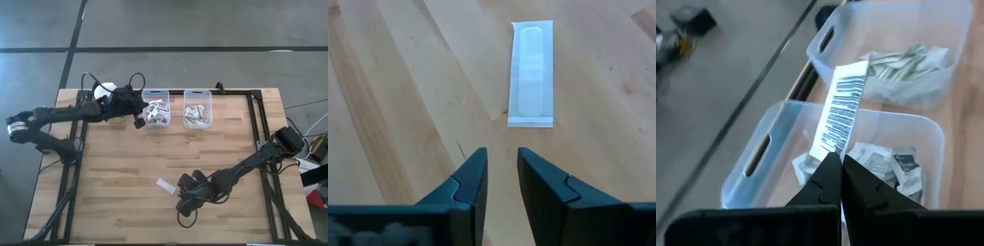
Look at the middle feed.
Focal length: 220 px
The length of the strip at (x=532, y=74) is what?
9.0 centimeters
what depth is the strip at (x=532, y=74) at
17.8 centimeters
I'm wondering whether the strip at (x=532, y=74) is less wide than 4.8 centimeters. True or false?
true
